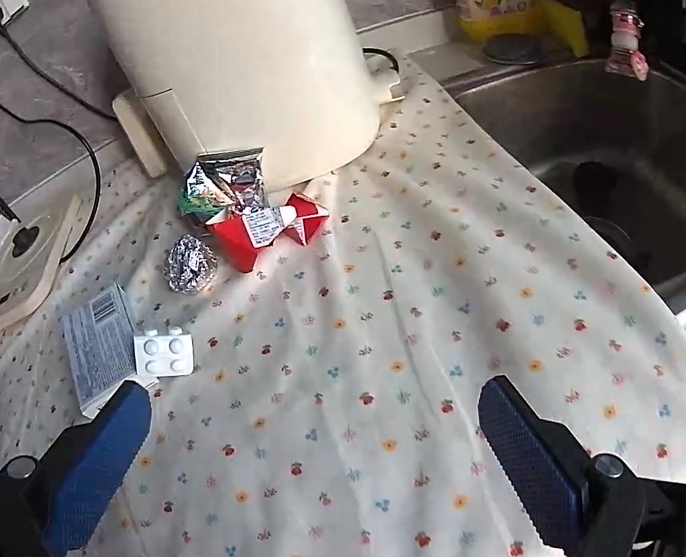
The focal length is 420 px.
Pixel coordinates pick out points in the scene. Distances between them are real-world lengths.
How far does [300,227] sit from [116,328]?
166 mm

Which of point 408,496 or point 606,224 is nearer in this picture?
point 408,496

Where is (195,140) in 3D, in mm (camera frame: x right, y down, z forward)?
(-124, -116, 324)

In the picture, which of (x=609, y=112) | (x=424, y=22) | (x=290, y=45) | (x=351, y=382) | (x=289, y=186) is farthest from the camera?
(x=424, y=22)

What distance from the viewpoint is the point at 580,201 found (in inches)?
18.25

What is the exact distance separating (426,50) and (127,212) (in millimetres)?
447

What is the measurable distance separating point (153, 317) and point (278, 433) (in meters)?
0.165

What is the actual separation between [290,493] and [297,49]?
29.9 centimetres

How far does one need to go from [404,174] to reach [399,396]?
190 millimetres

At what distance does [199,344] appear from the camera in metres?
0.289

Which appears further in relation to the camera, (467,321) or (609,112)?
(609,112)

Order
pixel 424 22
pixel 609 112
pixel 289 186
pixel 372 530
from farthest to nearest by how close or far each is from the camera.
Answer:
pixel 424 22 > pixel 609 112 > pixel 289 186 > pixel 372 530

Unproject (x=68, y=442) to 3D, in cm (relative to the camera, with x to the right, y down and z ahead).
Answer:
(-5.8, 3.6, 7.1)

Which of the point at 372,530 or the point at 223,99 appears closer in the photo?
the point at 372,530

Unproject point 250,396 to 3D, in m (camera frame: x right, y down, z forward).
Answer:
(-0.057, 0.075, 0.251)

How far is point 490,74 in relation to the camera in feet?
1.381

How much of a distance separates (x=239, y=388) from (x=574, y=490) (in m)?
0.225

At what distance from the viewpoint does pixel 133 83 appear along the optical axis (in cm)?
29.7

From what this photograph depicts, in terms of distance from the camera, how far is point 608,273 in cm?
21.8

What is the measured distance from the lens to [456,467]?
190 mm

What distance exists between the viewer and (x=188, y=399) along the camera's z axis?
0.262 m

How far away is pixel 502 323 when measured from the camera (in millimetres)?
226

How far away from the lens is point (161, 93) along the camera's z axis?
0.957ft
